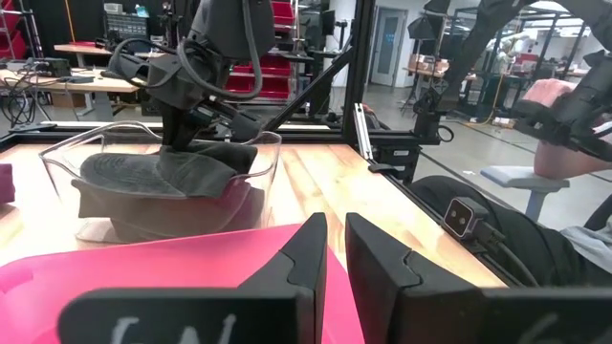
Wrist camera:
Prompt: From the camera, how far is the point at x=283, y=265?
Response: It's roughly 2.7 inches from the lens.

Prompt: Which one is more in the foreground, the point at x=171, y=103 or the point at x=296, y=88?
Response: It's the point at x=171, y=103.

Prompt: distance camera the point at x=129, y=180
Response: Maybe 12.4 inches.

